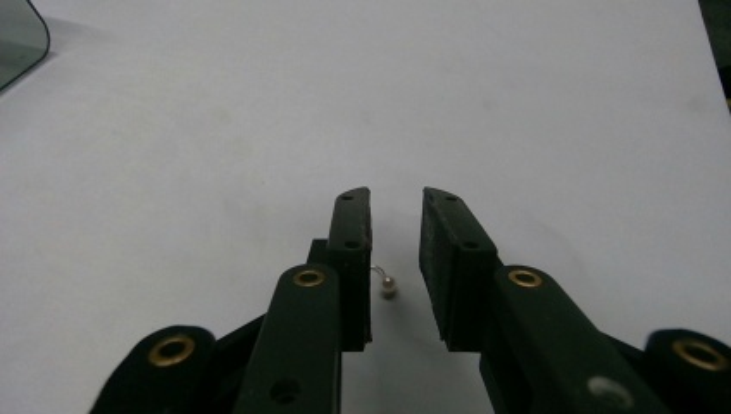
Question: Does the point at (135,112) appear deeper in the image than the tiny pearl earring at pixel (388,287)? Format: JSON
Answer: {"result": true}

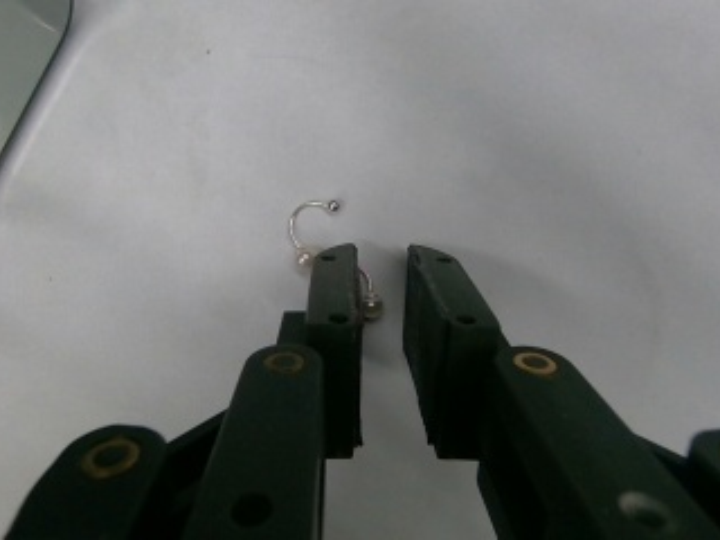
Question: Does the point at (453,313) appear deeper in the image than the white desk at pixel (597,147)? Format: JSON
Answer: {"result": false}

